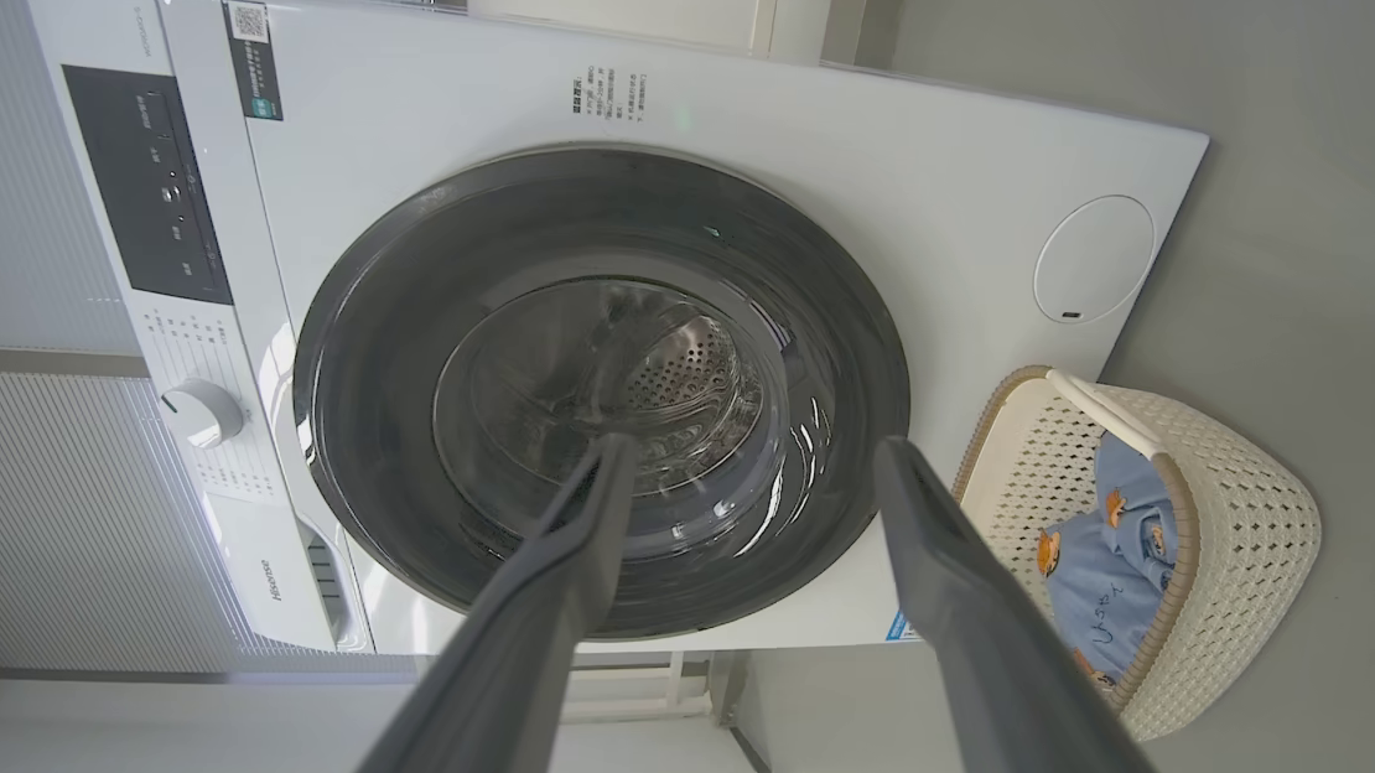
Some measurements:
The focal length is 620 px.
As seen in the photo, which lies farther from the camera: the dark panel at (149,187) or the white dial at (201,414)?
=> The white dial.
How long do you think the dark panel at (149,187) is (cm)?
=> 14.6 cm.
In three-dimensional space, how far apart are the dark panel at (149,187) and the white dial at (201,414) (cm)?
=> 16.9 cm.
